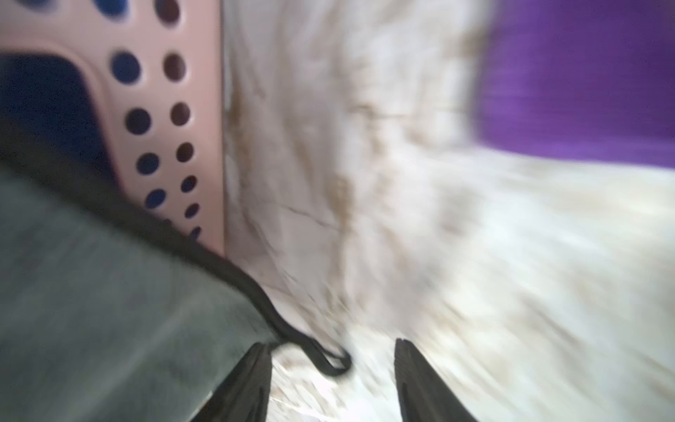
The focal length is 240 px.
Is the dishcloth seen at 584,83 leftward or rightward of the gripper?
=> My answer: right.
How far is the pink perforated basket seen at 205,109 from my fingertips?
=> Roughly 0.102 m.
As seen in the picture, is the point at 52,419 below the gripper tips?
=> Yes.
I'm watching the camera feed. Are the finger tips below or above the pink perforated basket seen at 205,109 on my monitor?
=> The finger tips appear below the pink perforated basket seen at 205,109 in the picture.
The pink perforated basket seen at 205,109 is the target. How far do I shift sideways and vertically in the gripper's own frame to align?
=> Go 0.049 m to the left and 0.082 m up.
